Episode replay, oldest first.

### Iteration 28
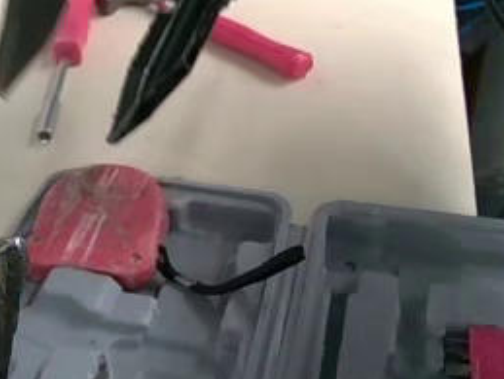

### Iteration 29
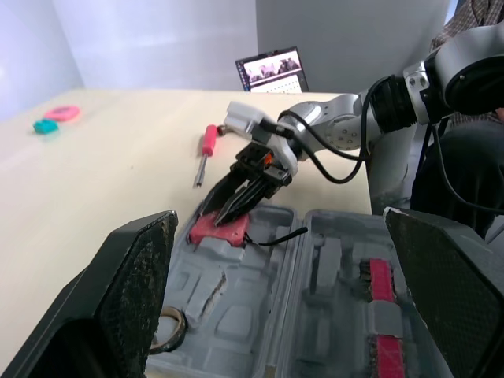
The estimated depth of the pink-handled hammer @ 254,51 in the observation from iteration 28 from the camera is 18.8 inches.
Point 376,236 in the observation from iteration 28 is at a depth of 13.3 inches.
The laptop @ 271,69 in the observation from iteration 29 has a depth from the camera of 41.6 inches.
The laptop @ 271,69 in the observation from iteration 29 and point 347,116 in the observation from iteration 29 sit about 31.2 inches from each other.
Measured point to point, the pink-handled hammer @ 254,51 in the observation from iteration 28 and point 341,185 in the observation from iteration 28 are 5.4 inches apart.
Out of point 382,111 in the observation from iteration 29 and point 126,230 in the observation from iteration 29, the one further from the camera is point 382,111 in the observation from iteration 29.
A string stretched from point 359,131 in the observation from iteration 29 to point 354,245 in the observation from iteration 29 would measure 4.9 inches.
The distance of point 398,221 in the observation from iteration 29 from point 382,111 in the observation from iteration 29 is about 10.3 inches.
